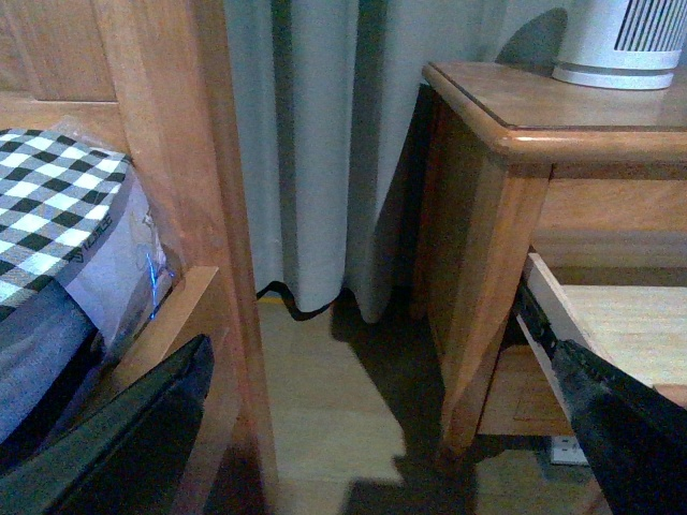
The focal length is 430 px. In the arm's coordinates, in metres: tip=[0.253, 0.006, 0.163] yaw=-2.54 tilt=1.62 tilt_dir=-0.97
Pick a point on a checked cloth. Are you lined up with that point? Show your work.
Checked cloth: pixel (49, 215)
Where the gripper would land, going straight down: below the image
Gap right in the image ≈ -0.164 m
Gap up in the image ≈ 0.132 m
Image right, in the arm's axes = (cos(yaw), sin(yaw)) = (cos(-2.54), sin(-2.54)) = (-0.824, -0.566)
Image up, in the arm's axes = (-sin(yaw), cos(yaw)) = (0.566, -0.824)
Move = gap right * image right + gap up * image up = -0.164 * (-0.824, -0.566) + 0.132 * (0.566, -0.824) = (0.210, -0.016) m
Target = tip + move = (0.253, 0.006) + (0.210, -0.016) = (0.463, -0.010) m
Distance to move = sqrt(0.210^2 + (-0.016)^2) = 0.211 m
Lined up (within 0.02 m)? 0.211 >= 0.02, so no
